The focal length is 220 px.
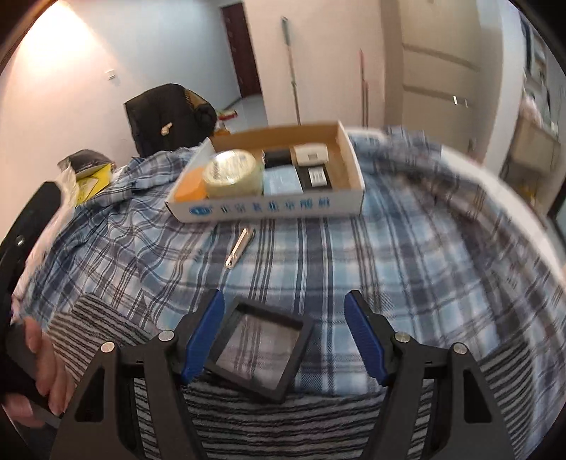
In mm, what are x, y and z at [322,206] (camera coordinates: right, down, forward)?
(44, -33, 234)

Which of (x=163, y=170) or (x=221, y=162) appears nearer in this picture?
(x=221, y=162)

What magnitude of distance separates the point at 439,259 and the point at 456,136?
4.380 ft

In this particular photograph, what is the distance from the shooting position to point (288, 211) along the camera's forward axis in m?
0.244

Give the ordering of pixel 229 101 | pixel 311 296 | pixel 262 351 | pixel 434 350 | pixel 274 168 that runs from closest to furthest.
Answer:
pixel 434 350, pixel 262 351, pixel 311 296, pixel 274 168, pixel 229 101

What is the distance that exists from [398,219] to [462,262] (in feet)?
0.305

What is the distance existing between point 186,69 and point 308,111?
2.016 meters

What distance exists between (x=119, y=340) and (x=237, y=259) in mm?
155

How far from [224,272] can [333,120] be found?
164.7cm

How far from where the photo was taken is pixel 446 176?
0.675ft

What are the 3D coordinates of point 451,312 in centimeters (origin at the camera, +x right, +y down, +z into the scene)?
(15.5, 7.0, 14.5)

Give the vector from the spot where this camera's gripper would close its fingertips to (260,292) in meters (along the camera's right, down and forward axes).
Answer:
(-0.021, 0.016, 0.066)

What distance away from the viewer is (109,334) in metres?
0.155

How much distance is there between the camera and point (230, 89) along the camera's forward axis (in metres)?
3.276

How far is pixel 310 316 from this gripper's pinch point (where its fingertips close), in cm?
5.8

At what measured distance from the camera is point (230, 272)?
21.5cm

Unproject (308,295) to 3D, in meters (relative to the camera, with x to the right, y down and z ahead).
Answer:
(0.023, 0.053, 0.186)

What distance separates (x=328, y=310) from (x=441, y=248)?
14.3 cm

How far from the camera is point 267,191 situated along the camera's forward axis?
0.847ft

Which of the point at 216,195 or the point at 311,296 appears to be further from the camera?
the point at 216,195

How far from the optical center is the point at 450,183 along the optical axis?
0.694 ft

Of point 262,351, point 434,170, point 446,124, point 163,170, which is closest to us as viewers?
point 262,351

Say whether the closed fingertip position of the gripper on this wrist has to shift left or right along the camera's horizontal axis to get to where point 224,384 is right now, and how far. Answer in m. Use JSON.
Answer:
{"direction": "left", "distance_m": 0.042}

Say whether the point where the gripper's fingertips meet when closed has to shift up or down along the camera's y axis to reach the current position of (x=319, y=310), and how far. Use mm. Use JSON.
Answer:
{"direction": "down", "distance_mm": 26}

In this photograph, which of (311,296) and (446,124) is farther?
(446,124)

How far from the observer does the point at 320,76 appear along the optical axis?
48.71 inches

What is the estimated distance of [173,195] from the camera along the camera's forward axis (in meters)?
0.260
